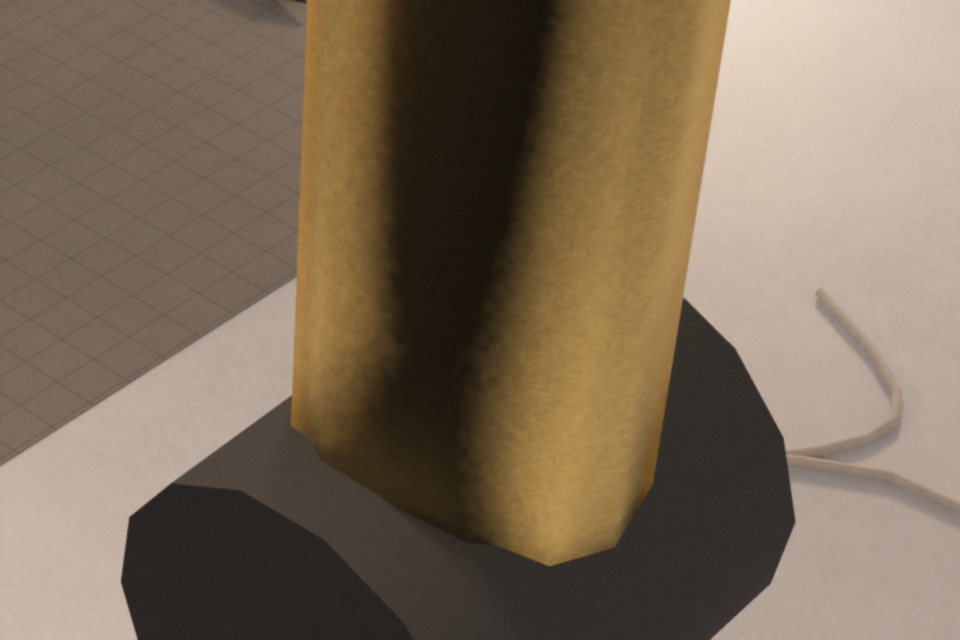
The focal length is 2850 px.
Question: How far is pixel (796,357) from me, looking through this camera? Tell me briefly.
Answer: 83 centimeters, roughly.

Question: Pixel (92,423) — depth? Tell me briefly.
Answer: About 81 centimeters.

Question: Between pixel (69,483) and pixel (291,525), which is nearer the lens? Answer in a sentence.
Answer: Pixel (291,525) is in front.

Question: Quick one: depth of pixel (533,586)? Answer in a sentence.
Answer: I'd estimate 52 centimeters.

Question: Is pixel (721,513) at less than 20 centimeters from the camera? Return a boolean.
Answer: false

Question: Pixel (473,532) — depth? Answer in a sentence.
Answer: It's 52 centimeters away.

